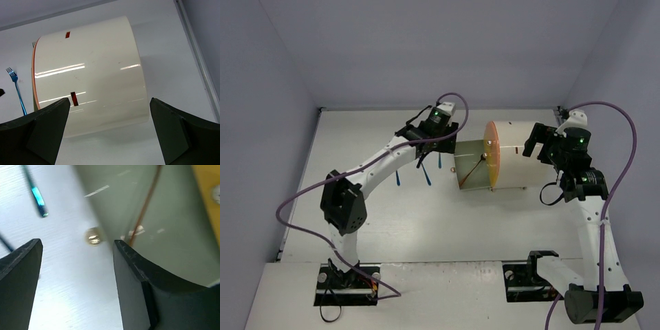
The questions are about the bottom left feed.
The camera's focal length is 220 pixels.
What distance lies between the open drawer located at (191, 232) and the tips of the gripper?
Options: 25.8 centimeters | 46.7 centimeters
25.8 centimeters
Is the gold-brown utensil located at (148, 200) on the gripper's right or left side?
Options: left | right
right
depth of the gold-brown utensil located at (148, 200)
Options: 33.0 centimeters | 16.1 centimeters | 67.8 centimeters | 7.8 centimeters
33.0 centimeters
